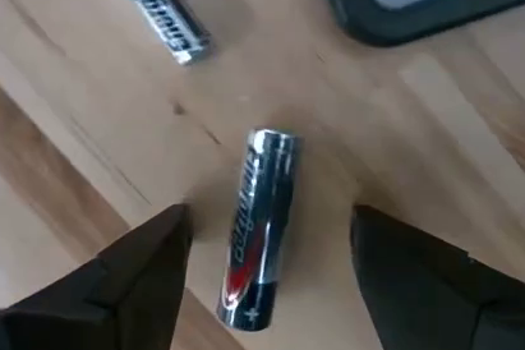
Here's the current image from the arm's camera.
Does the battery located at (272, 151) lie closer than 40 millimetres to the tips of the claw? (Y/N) Y.
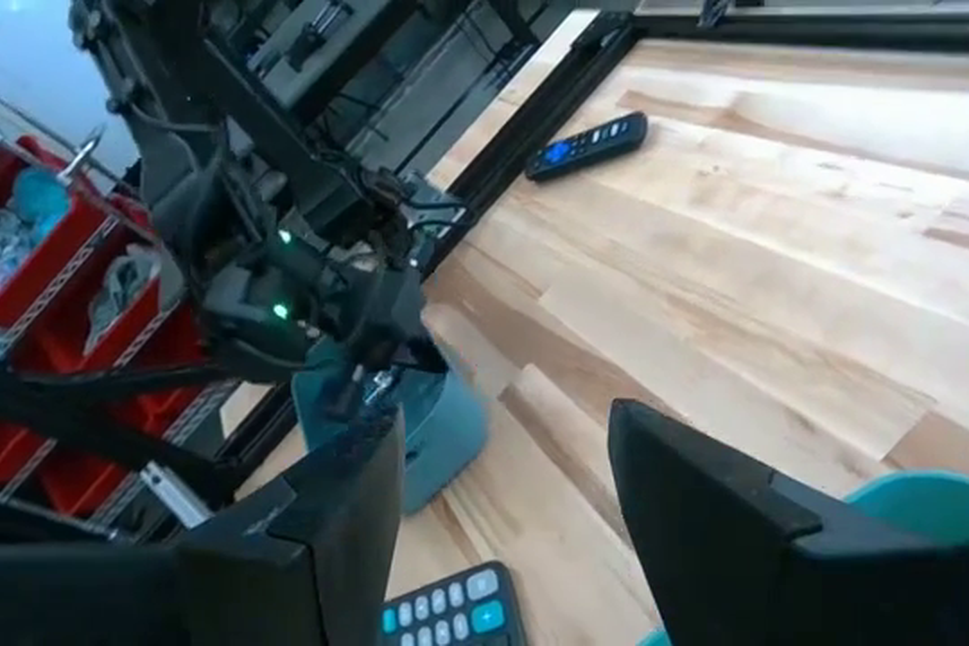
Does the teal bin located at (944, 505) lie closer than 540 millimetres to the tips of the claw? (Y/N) Y.
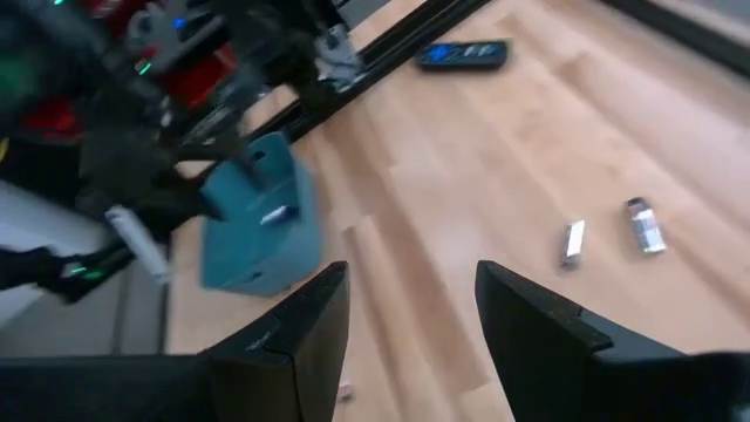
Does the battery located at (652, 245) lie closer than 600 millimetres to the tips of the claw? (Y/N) Y.
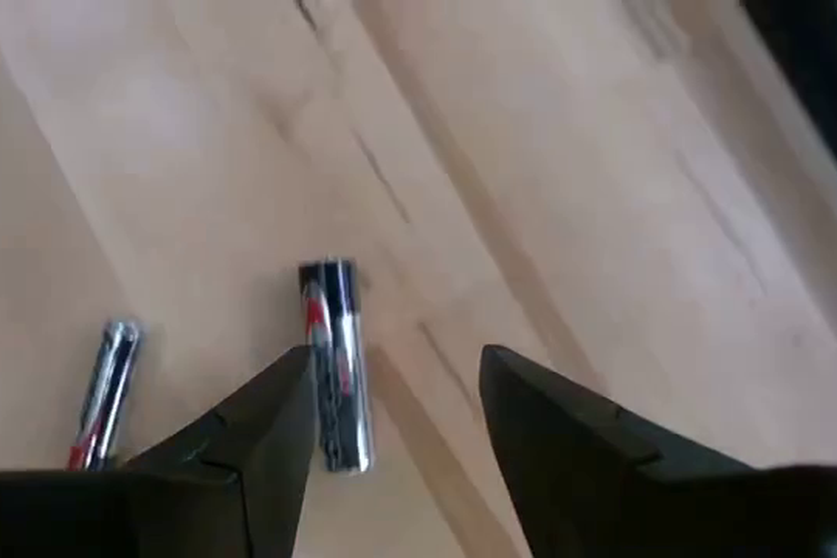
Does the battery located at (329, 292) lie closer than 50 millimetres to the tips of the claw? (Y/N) Y.
